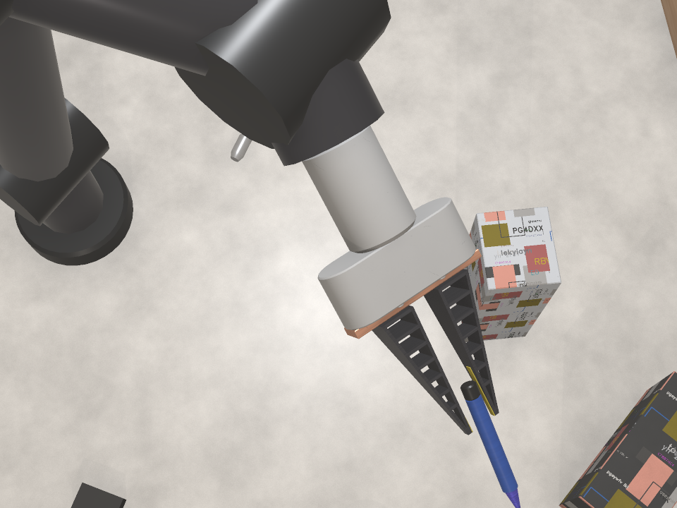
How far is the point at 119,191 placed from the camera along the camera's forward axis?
3.504 ft

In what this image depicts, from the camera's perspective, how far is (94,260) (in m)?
1.07

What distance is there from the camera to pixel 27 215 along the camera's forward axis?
939mm

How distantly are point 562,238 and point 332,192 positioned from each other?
0.54m

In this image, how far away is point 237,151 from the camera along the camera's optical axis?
1104 mm

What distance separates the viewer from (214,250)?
1.08m

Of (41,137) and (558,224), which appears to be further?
(558,224)

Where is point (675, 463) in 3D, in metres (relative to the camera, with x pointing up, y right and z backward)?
(-0.192, 0.310, -0.910)

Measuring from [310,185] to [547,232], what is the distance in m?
0.32

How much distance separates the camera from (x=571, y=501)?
93.7cm

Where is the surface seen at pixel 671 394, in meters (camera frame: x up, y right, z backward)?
(-0.132, 0.313, -0.931)

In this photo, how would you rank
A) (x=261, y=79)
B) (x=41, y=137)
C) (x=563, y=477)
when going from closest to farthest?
(x=261, y=79)
(x=41, y=137)
(x=563, y=477)

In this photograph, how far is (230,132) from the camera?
3.703 ft

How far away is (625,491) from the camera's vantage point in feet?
2.96

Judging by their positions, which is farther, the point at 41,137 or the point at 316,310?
the point at 316,310

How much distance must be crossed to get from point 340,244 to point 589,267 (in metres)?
0.27

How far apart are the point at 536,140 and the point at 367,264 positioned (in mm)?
565
